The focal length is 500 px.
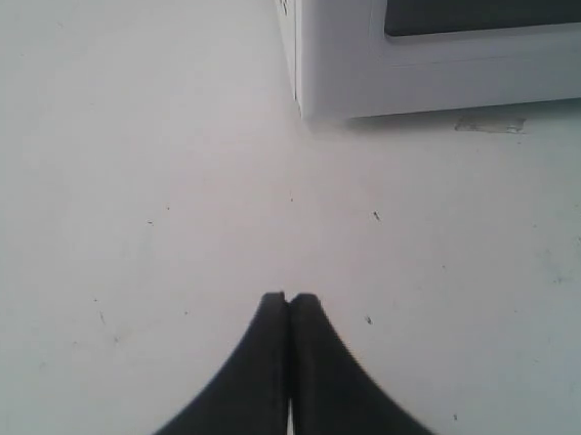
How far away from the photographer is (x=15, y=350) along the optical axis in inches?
9.86

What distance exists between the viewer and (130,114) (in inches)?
15.88

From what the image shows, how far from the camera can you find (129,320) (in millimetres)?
262

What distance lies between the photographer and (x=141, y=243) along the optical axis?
0.30 m

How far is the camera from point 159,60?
1.529ft

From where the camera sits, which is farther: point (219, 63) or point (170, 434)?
point (219, 63)

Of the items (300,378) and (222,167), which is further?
(222,167)

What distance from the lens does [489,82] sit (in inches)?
14.03

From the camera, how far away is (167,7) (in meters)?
0.55

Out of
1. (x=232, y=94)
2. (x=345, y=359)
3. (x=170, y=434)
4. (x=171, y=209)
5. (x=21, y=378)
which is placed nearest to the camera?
(x=170, y=434)

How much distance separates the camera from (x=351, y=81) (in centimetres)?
33.1

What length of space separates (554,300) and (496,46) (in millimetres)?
174

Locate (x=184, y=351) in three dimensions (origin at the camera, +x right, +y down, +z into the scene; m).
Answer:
(-0.052, 0.065, 0.250)

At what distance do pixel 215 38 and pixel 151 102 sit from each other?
12.1 centimetres

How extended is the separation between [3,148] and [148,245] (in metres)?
0.16

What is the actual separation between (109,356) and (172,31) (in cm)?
36.7

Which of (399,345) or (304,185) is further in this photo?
(304,185)

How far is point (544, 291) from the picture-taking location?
0.27 meters

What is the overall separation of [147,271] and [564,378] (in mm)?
216

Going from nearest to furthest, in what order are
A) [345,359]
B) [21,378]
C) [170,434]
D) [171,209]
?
[170,434] → [345,359] → [21,378] → [171,209]

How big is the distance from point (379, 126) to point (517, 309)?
0.573 feet

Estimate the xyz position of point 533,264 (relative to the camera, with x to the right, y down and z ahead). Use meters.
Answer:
(0.135, 0.026, 0.286)

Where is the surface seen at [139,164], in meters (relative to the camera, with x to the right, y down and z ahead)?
(-0.107, -0.038, 0.357)
